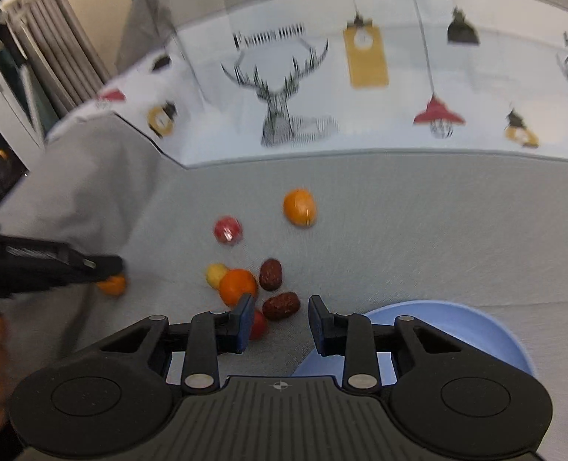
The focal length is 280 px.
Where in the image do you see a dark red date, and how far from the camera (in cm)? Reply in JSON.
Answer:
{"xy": [281, 306], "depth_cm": 23.0}

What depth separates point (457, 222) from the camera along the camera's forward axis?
242mm

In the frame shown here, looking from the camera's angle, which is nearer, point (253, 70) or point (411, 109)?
point (411, 109)

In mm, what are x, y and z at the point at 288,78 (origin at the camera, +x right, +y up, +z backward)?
(9, 253, -413)

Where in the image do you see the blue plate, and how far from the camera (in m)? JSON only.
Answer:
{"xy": [469, 321], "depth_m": 0.165}

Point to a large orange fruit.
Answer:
(238, 287)

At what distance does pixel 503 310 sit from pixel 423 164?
7.74 inches

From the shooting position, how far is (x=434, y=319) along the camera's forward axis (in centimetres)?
17.9

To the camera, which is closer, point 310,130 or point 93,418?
point 93,418

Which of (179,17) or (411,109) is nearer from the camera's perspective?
(411,109)

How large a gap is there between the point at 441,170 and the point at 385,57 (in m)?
0.205

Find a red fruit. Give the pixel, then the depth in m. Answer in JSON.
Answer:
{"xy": [227, 229], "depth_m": 0.294}

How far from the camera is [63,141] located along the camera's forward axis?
30.4 cm

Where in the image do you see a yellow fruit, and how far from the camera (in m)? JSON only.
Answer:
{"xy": [216, 275], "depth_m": 0.261}

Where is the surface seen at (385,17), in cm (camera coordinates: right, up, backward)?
(15.7, 33.0, -31.3)

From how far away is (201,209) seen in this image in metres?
0.361

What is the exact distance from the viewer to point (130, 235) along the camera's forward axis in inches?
14.46

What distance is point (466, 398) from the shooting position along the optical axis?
0.136 ft

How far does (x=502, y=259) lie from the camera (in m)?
0.201

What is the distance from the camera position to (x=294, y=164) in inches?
14.48

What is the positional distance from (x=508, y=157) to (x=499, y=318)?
225 millimetres

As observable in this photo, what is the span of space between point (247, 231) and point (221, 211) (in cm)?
5.6
